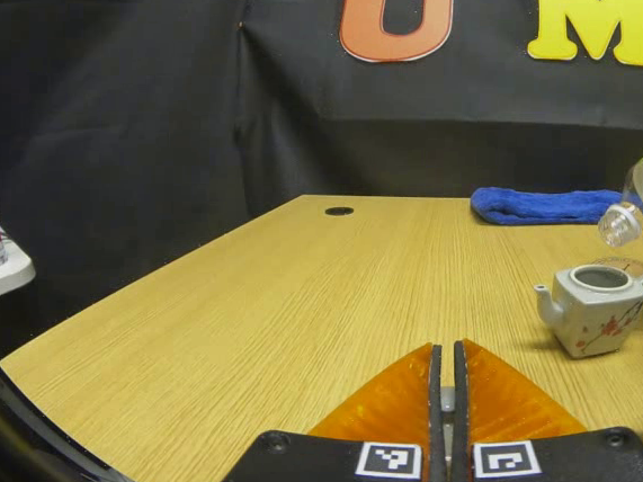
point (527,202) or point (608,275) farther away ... point (527,202)
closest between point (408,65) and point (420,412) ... point (420,412)
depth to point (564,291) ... 18.3 centimetres
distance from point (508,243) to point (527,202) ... 16.0 centimetres
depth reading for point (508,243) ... 41.4 centimetres
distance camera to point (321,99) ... 74.9 centimetres
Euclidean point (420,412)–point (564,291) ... 14.9 centimetres
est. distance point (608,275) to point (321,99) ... 71.2 centimetres
